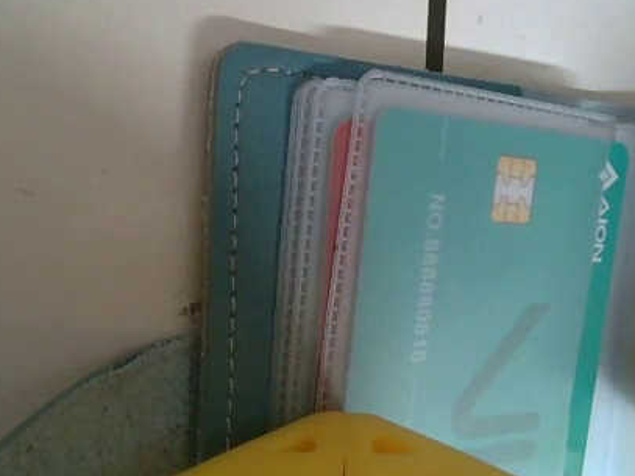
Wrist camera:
| viewer distance to the teal credit card seen at (479, 294) | 10.2 centimeters |
| the spot at pixel (501, 153) camera depth | 9.9 centimeters |
| the spot at pixel (459, 389) to the teal credit card seen at (479, 294) straight line | 1.6 centimeters |
| the spot at pixel (459, 389) observed depth | 10.3 centimeters |
| distance from the spot at pixel (379, 289) to the spot at pixel (365, 217) | 1.1 centimeters |
| viewer distance to the spot at pixel (506, 120) | 9.9 centimeters |
